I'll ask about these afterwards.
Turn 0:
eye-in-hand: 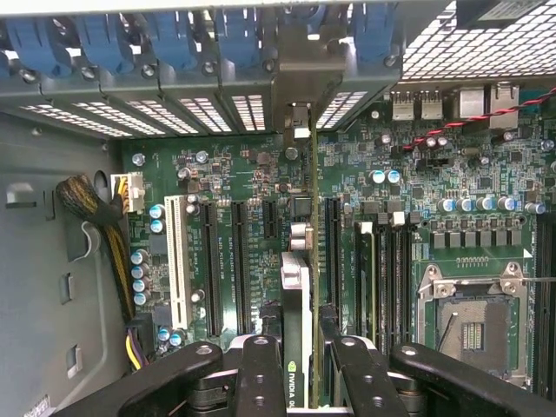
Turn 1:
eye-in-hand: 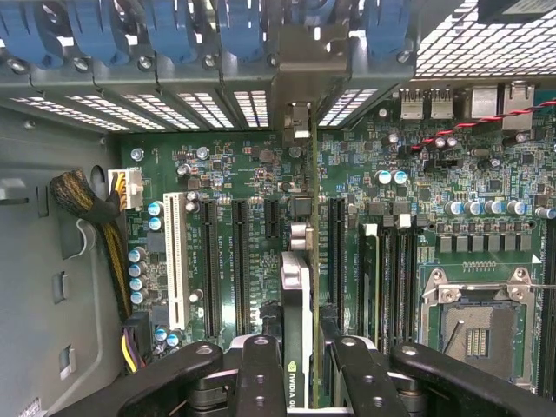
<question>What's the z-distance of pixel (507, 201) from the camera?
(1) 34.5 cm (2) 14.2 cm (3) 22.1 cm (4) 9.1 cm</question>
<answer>(3)</answer>
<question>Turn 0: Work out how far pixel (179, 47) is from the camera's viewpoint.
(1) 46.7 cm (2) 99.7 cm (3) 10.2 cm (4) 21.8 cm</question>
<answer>(3)</answer>
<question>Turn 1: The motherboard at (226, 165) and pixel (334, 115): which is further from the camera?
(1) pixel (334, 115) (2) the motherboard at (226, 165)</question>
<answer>(2)</answer>
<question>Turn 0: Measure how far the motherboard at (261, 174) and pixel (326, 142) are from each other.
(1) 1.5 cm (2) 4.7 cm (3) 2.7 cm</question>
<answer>(2)</answer>
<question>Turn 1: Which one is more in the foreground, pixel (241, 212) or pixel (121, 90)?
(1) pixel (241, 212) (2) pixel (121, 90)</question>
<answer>(2)</answer>
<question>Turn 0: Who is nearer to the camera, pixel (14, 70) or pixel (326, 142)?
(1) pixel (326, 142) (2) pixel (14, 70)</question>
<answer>(2)</answer>
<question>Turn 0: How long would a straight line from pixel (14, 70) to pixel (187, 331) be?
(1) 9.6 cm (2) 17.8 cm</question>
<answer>(2)</answer>
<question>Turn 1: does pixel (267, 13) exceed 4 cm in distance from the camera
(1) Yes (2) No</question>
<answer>(1)</answer>
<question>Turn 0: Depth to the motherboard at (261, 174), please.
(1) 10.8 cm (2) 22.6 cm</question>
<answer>(2)</answer>
